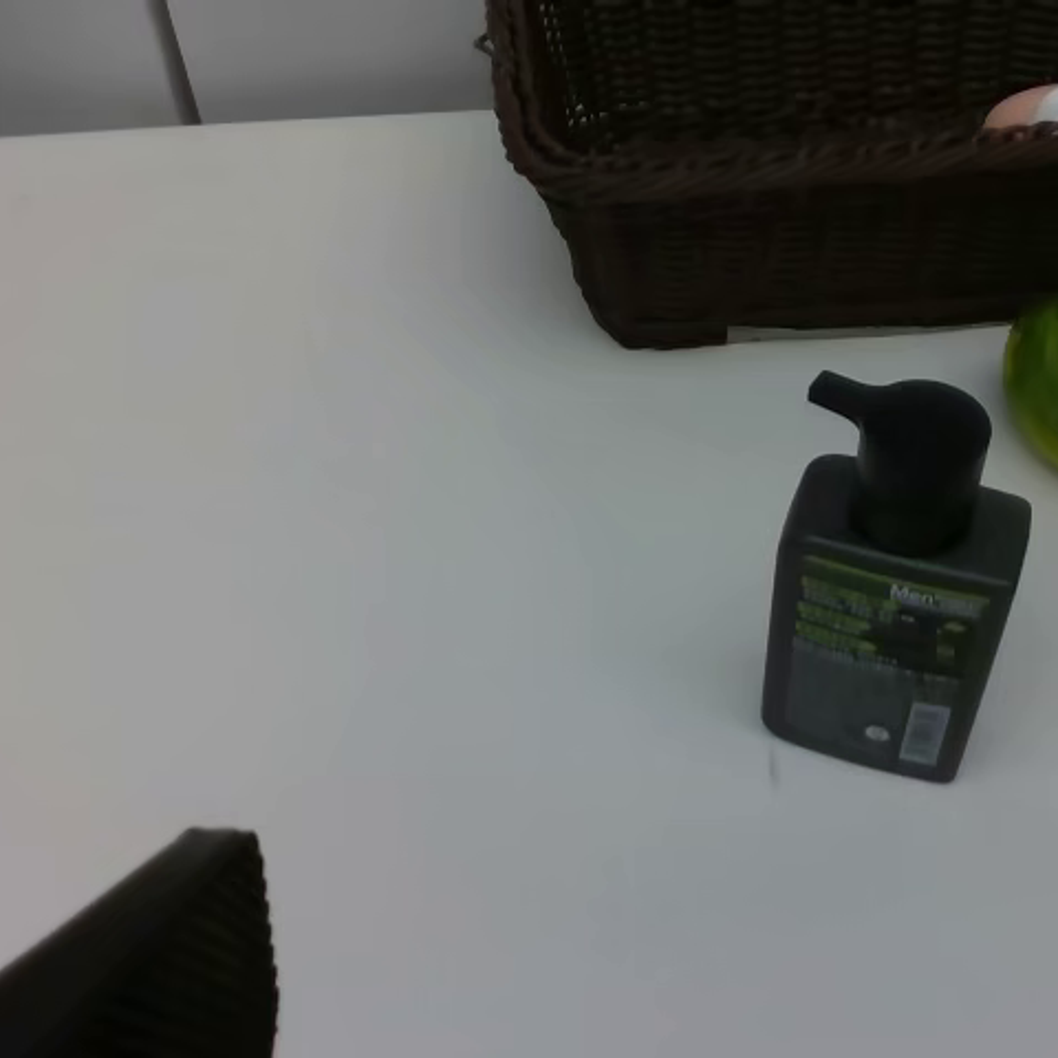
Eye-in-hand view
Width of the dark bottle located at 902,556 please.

About 6.1 centimeters

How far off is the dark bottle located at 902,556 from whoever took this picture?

About 34.7 centimeters

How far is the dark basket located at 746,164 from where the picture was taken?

About 45.7 centimeters

